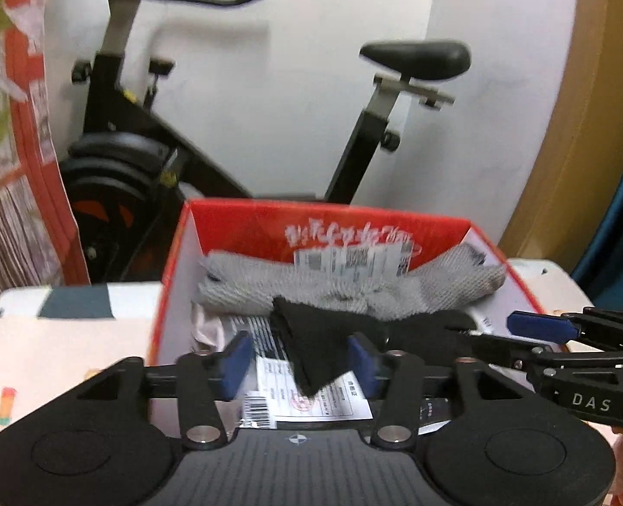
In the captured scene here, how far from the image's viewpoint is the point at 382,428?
0.061 m

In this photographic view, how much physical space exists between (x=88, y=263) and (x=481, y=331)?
0.819 metres

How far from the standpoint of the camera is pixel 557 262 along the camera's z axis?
0.616 meters

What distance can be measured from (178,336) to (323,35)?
2.934ft

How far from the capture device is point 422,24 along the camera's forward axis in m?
0.781

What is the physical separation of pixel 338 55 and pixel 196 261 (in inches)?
32.14

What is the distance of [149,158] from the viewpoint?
1.936 feet

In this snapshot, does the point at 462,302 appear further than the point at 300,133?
No

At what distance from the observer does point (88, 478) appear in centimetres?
3.7

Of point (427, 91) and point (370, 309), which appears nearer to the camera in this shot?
point (370, 309)

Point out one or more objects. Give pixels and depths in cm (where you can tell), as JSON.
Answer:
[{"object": "wooden panel", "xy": [586, 123]}, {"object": "red-and-white curtain", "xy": [32, 123]}, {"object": "red cardboard box", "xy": [175, 274], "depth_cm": 21.0}, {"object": "exercise bike", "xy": [200, 166], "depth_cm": 65.7}, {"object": "black sock", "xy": [318, 352], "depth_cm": 20.0}]

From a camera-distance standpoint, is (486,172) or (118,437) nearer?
(118,437)

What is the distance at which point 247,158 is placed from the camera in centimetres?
94.8

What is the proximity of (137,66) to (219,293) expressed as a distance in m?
0.833

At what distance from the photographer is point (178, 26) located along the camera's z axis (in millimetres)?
663

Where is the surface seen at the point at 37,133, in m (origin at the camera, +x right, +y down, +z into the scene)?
(-0.441, -0.201, 0.357)

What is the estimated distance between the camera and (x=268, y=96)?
2.784 feet

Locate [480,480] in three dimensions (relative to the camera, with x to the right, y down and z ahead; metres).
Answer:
(0.031, 0.040, 0.041)
